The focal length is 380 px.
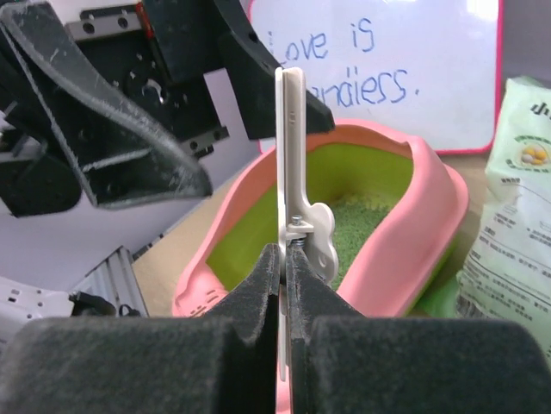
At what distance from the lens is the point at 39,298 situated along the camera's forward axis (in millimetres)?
456

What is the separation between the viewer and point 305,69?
64.4 cm

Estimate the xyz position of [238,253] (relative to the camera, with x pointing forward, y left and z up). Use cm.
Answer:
(57.3, 5.7, -7.0)

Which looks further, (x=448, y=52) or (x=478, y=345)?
(x=448, y=52)

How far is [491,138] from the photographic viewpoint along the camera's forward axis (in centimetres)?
48.6

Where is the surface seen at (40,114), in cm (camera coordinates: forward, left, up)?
(27.3, 16.9, 6.7)

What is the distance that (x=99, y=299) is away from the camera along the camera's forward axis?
0.517 meters

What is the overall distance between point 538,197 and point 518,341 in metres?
0.322

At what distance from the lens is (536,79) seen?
0.584m

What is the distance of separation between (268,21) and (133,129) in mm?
591

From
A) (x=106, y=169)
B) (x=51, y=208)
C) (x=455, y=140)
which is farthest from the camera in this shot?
(x=455, y=140)

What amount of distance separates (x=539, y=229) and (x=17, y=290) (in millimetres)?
540

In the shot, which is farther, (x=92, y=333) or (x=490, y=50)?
(x=490, y=50)

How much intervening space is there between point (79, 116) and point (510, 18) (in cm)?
64.4

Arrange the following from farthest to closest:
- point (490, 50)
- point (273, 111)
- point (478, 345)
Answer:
point (490, 50) > point (273, 111) > point (478, 345)

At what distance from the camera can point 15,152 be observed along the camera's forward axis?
0.289 meters

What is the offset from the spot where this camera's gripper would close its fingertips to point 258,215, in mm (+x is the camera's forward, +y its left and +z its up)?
(426, 29, 5)

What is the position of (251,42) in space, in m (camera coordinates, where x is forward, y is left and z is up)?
(0.230, 0.014, 0.100)

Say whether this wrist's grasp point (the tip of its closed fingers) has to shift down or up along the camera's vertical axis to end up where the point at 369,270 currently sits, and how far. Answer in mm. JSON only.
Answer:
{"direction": "down", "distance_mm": 40}

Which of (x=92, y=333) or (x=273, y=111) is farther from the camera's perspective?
(x=273, y=111)

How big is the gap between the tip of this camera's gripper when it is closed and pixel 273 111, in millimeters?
111

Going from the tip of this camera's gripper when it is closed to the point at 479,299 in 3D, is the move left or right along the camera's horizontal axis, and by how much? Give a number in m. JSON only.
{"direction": "right", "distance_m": 0.174}

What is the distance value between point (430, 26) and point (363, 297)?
1.291ft

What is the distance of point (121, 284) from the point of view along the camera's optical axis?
28.50 inches

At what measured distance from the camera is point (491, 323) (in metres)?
0.033

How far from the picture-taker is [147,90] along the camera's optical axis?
0.231m

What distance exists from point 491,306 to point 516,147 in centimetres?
14.4
